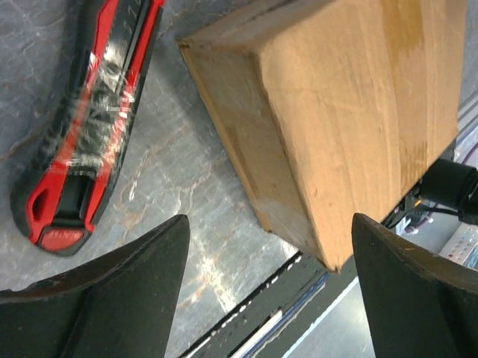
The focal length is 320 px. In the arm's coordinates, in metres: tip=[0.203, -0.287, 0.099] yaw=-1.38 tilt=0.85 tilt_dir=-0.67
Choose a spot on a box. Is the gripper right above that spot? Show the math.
Box: at (326, 76)
Where the gripper would land: (181, 172)
Gap right in the picture ≈ 0.045 m
Gap up in the picture ≈ 0.061 m
Picture right, in the arm's axes = (cos(yaw), sin(yaw)) = (cos(-1.38), sin(-1.38)) = (0.190, -0.982)
Picture up, in the arm's axes = (-sin(yaw), cos(yaw)) = (0.982, 0.190)
Move = gap right × picture right + gap up × picture up = 0.045 × (0.190, -0.982) + 0.061 × (0.982, 0.190) = (0.068, -0.033) m
New position = tip + move = (0.203, -0.287) + (0.068, -0.033) = (0.271, -0.320) m
Length of the move = √(0.068² + (-0.033)²) = 0.076 m
Lined up (within 0.02 m)? 0.076 ≥ 0.02, so no
